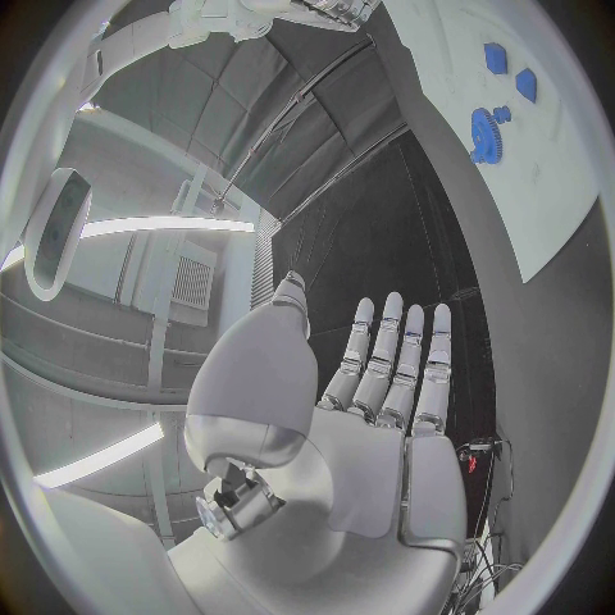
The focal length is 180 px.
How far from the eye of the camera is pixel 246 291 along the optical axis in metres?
1.74

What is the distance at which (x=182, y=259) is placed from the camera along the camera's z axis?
1.76m

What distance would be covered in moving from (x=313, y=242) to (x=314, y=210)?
0.629 ft

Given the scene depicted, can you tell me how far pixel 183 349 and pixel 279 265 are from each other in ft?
4.73

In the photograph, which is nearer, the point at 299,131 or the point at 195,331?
the point at 299,131

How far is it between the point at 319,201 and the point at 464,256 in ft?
2.84

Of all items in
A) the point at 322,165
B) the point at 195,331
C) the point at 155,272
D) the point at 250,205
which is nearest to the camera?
the point at 322,165

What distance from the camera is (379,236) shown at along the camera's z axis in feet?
2.57

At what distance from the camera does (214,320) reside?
201.0 cm

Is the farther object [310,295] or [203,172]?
[203,172]

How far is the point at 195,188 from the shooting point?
6.045 ft

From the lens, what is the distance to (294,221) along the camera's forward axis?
121.5 cm

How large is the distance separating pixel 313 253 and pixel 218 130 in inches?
36.10

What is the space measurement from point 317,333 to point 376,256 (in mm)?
447

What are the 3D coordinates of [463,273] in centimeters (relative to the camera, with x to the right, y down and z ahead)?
(60.8, -10.9, 53.9)

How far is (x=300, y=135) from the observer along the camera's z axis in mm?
905

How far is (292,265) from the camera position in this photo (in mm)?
1153

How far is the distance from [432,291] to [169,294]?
2.24 meters

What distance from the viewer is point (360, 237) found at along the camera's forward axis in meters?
0.85

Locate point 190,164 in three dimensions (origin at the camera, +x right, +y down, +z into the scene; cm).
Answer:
(-175.9, -167.5, 188.1)

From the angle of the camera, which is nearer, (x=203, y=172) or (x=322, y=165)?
(x=322, y=165)

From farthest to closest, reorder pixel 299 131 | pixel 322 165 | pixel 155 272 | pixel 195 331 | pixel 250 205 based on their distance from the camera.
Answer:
1. pixel 250 205
2. pixel 195 331
3. pixel 155 272
4. pixel 322 165
5. pixel 299 131

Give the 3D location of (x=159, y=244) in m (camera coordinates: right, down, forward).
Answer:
(-1.750, -0.590, 1.535)
